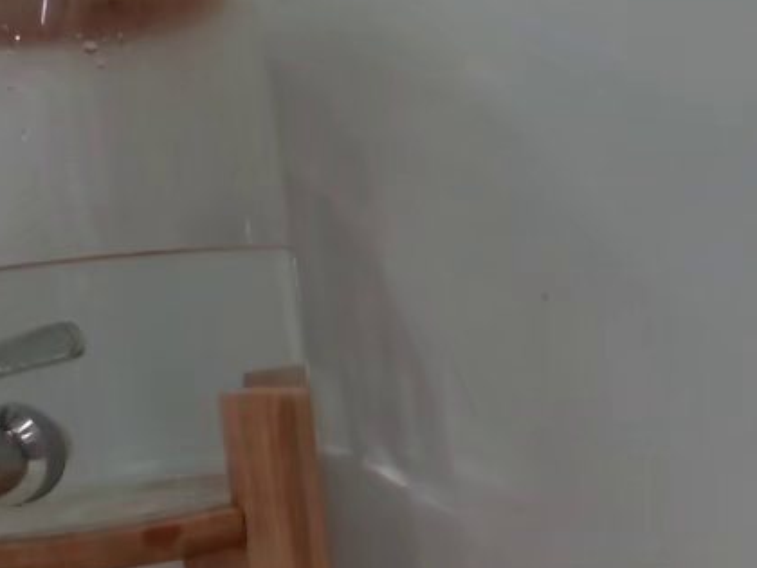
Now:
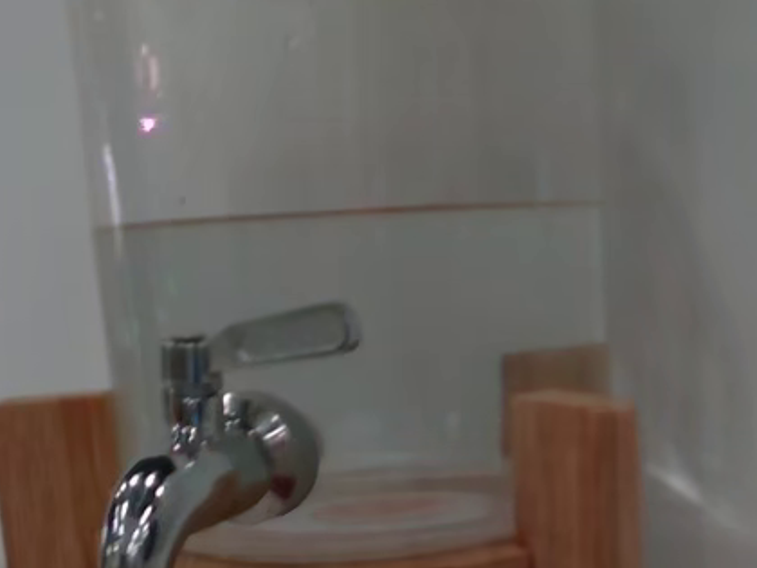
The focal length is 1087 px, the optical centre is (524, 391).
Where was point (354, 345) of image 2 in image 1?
[80, 352]
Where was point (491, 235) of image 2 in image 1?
[197, 275]
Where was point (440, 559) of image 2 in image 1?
[170, 520]
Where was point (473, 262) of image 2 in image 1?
[183, 296]
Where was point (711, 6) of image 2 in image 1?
[377, 97]
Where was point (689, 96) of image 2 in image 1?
[367, 166]
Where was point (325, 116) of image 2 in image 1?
[55, 191]
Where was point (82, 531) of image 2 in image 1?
out of view
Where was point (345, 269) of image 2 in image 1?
[78, 305]
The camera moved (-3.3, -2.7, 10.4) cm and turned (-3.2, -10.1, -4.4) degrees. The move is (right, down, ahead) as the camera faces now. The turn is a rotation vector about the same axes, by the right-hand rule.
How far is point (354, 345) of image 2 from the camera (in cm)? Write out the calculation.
Match in image 1: (80, 352)
Lens distortion: small
Without the rotation = (80, 352) rotated by (3.2, 10.1, 4.4) degrees = (295, 269)
Disparity in y = 269 - 345 = -76 px
Pixels from centre = 269 - 391 = -122 px
Depth = (focal length * move down - pixels from centre * move ahead) / disparity = (1087 * (-2.7) - (-122) * 10.4) / (-76) = (-2934.9 - (-1268.8)) / (-76) = -1666.1 / (-76) = 21.9 cm
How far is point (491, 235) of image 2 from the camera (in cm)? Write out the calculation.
Match in image 1: (197, 275)
Lens distortion: small
Without the rotation = (197, 275) rotated by (3.2, 10.1, 4.4) degrees = (407, 201)
Disparity in x = 407 - 491 = -84 px
Pixels from centre = 407 - 524 = -117 px
Depth = (focal length * move right - pixels from centre * move ahead) / disparity = (1087 * (-3.3) - (-117) * 10.4) / (-84) = (-3587.1 - (-1216.8)) / (-84) = -2370.3 / (-84) = 28.2 cm
